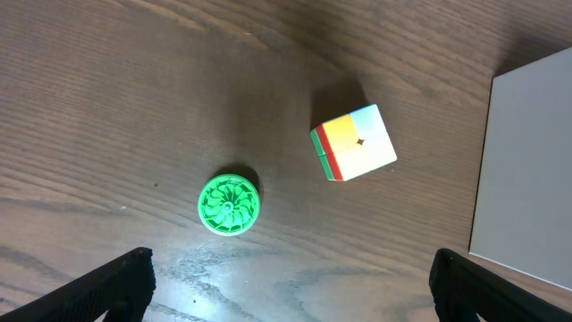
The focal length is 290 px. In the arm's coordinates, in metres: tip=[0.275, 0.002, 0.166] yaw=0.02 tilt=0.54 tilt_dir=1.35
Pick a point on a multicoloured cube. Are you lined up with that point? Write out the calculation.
Multicoloured cube: at (350, 139)
Going straight down, the gripper lands at: (259, 210)
Error right in the image ≈ 0.068 m
Error up in the image ≈ 0.062 m
Image right, in the arm's axes = (cos(yaw), sin(yaw)) = (cos(0.02), sin(0.02)) = (1.000, 0.020)
Image up, in the arm's axes = (-sin(yaw), cos(yaw)) = (-0.020, 1.000)
Move = error right · image right + error up · image up = 0.068 · (1.000, 0.020) + 0.062 · (-0.020, 1.000) = (0.067, 0.063) m
New position = tip + move = (0.275, 0.002) + (0.067, 0.063) = (0.342, 0.065) m
Distance to move = √(0.067² + 0.063²) = 0.092 m
Lined up (within 0.02 m)? 0.092 ≥ 0.02, so no
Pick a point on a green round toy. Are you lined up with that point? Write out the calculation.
Green round toy: at (229, 199)
Going straight down, the gripper lands at: (259, 210)
Error right in the image ≈ -0.028 m
Error up in the image ≈ 0.013 m
Image right, in the arm's axes = (cos(yaw), sin(yaw)) = (cos(0.02), sin(0.02)) = (1.000, 0.020)
Image up, in the arm's axes = (-sin(yaw), cos(yaw)) = (-0.020, 1.000)
Move = error right · image right + error up · image up = -0.028 · (1.000, 0.020) + 0.013 · (-0.020, 1.000) = (-0.028, 0.012) m
New position = tip + move = (0.275, 0.002) + (-0.028, 0.012) = (0.247, 0.014) m
Distance to move = √((-0.028)² + 0.012²) = 0.030 m
Lined up (within 0.02 m)? 0.030 ≥ 0.02, so no
